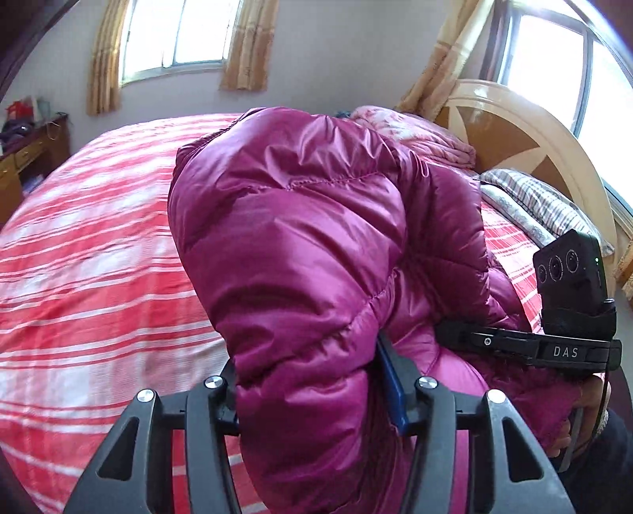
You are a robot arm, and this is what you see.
Q: Can you tell if the point at (x=288, y=393) is closer to the camera than the point at (x=154, y=307)? Answer yes or no.
A: yes
Q: Distance of the folded pink quilt at (x=415, y=131) from the lens (centimetres)?
A: 86.4
Q: Find the distance between the point at (x=180, y=102) and the camera. Measure in centimetres.
A: 134.5
Q: Depth check: is the shiny magenta puffer jacket at (x=300, y=237) in front of the point at (x=113, y=266) from the camera's point of view? Answer yes or no.
A: yes
Q: Find the distance between the point at (x=430, y=133) and the camera. Measure in centimetres.
A: 87.9
